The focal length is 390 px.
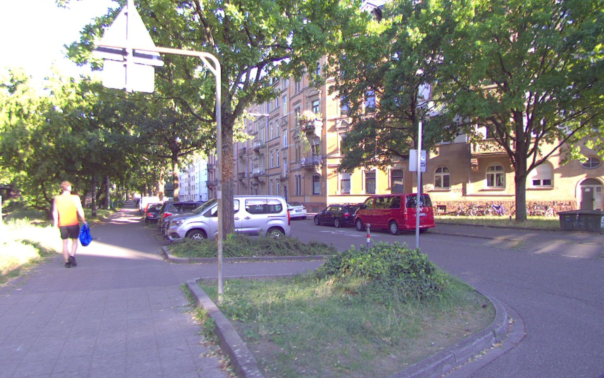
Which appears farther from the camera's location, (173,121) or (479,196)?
(479,196)

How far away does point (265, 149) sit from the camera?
176 feet

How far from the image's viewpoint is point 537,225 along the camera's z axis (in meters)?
18.7

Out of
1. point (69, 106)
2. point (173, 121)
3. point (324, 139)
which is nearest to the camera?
point (173, 121)

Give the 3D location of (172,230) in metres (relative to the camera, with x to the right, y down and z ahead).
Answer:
(-4.20, 1.29, 12.40)

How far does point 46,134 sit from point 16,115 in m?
4.03

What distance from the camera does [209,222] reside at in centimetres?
1277

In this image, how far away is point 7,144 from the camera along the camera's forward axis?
19577mm

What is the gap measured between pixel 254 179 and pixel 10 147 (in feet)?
120

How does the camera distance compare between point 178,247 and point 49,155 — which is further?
point 49,155

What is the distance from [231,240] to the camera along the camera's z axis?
425 inches

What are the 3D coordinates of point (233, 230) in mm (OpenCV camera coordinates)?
(-1960, 1145, 11034)

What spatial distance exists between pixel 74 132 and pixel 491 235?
22.6m

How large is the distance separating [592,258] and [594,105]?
13149mm

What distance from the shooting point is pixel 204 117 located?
37.1 feet

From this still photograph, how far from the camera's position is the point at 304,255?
34.2 feet

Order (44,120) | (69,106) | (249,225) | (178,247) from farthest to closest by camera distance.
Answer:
(69,106)
(44,120)
(249,225)
(178,247)

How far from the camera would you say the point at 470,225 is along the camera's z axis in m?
21.1

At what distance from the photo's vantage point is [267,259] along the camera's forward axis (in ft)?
32.4

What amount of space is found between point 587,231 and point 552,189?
47.9 feet

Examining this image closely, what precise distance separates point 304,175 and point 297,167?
91.1 inches

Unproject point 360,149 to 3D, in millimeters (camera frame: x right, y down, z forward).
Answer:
(3699, -2393, 25395)

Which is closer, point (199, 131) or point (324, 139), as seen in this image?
point (199, 131)
